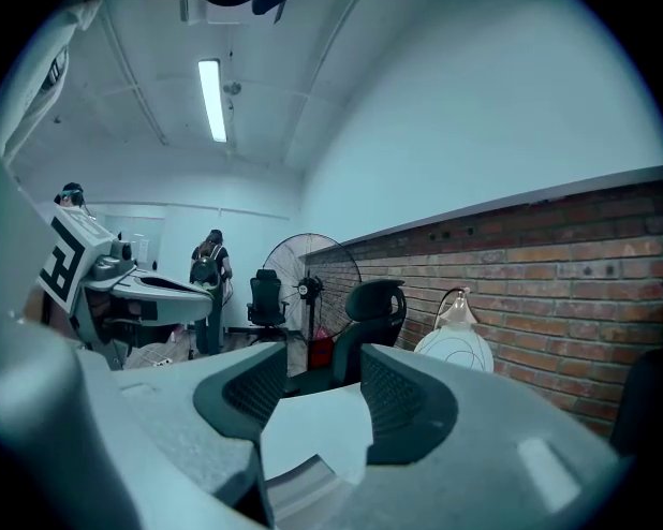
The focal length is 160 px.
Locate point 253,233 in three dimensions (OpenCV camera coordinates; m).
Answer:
(-1.344, -0.551, 2.637)

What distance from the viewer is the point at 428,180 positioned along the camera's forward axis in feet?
2.051

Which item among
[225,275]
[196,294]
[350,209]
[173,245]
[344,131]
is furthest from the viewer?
[173,245]

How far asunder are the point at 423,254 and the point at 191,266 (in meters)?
2.216

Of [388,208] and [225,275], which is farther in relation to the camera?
[225,275]

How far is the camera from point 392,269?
3.283 feet

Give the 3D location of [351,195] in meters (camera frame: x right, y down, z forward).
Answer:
(0.162, -0.558, 1.258)

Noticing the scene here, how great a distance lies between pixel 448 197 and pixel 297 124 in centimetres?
219.9

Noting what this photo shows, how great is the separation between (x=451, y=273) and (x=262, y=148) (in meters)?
3.114

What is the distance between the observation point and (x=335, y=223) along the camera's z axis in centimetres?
149.9

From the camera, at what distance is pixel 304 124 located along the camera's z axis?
1762 mm

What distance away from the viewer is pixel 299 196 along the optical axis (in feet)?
9.614

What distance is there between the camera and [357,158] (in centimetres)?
118.4

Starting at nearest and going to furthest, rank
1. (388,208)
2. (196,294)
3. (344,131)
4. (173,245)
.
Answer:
(196,294)
(388,208)
(344,131)
(173,245)

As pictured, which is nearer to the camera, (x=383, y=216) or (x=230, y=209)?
(x=383, y=216)

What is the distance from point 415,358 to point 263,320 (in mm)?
2497

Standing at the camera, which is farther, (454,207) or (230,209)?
(230,209)

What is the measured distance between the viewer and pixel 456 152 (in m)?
0.489

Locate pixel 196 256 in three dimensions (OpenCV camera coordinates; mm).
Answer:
(-1599, -97, 1606)

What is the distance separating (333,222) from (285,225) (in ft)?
5.205

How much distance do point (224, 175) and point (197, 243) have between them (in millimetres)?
1275

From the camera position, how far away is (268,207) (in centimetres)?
271.3

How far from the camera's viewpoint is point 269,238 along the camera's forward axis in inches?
108.20
